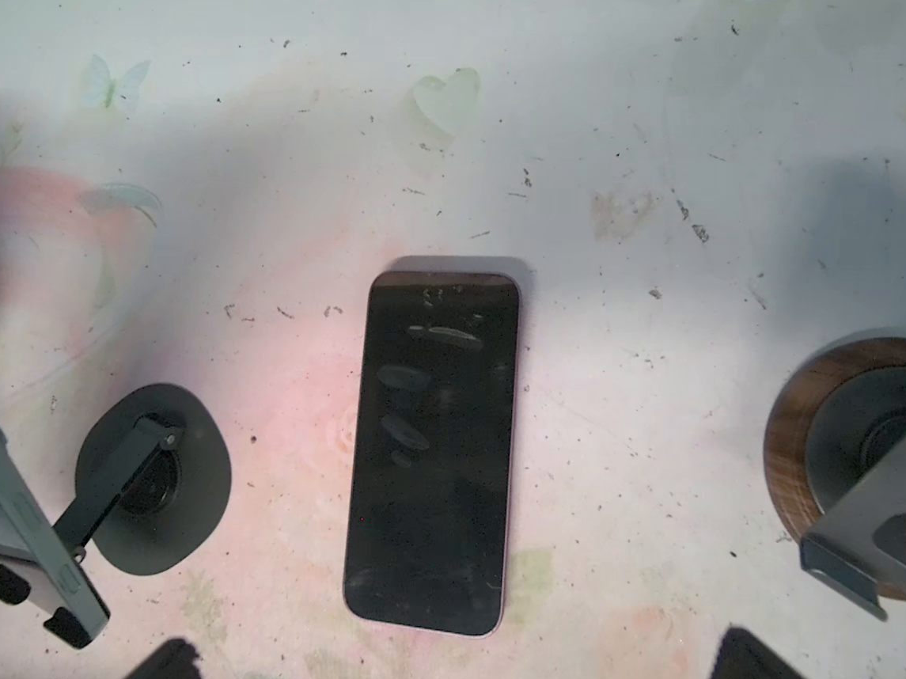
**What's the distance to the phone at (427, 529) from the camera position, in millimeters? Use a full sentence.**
The camera is separated from the phone at (427, 529) by 232 millimeters.

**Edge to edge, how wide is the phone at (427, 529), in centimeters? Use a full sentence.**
For the phone at (427, 529), the width is 6.9 centimeters.

